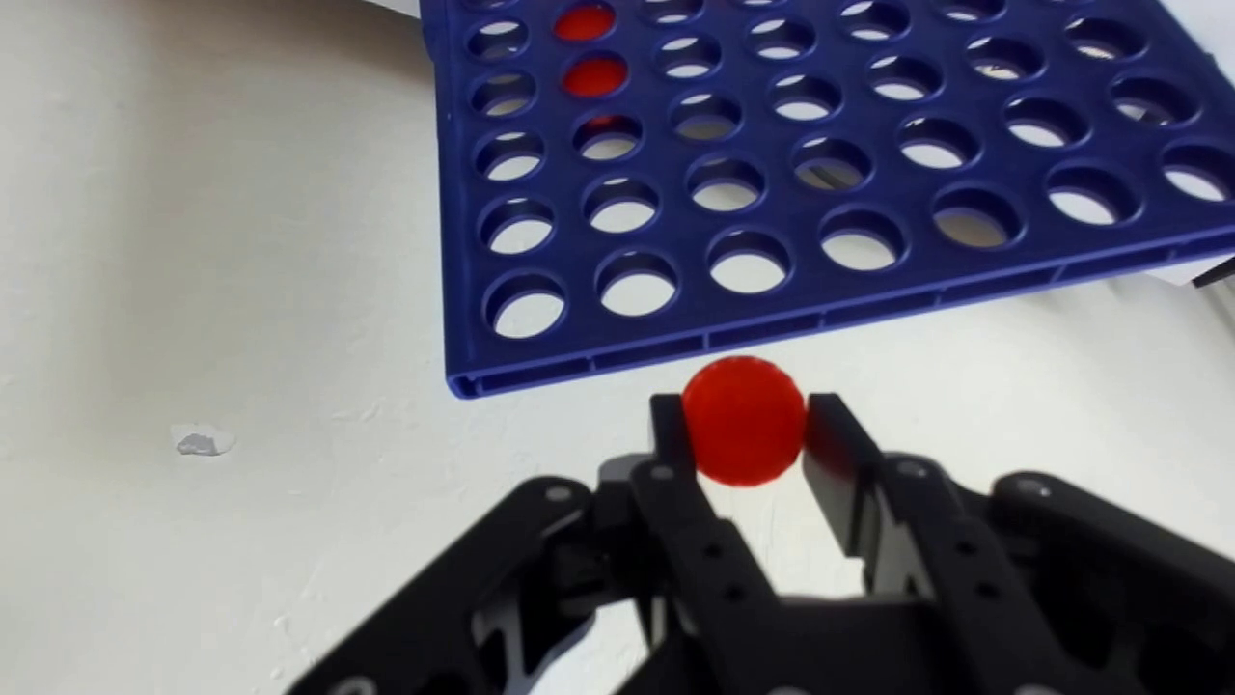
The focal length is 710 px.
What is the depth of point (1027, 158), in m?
0.216
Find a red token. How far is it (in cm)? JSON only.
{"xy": [742, 422], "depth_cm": 16.0}
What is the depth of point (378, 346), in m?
0.328
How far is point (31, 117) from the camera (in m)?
0.292
